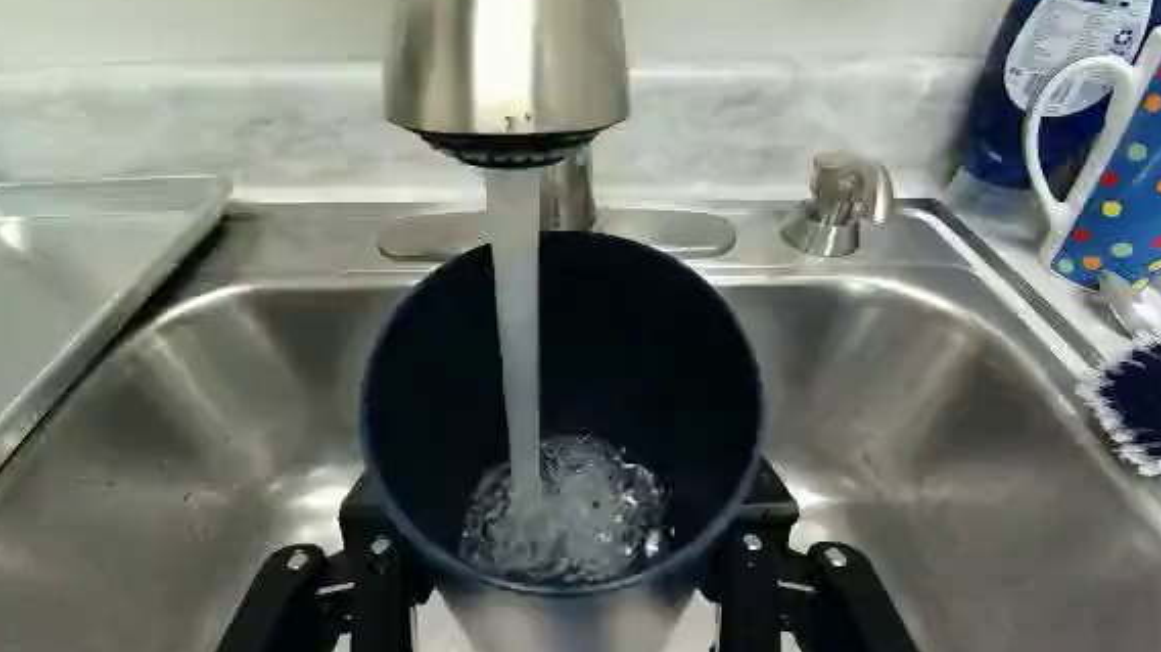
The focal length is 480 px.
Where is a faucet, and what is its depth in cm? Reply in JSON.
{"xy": [505, 66], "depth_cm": 8.7}
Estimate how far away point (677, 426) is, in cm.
14.7
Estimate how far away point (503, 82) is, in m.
0.087
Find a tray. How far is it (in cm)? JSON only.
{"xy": [15, 283], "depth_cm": 30.3}
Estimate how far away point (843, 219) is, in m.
0.309
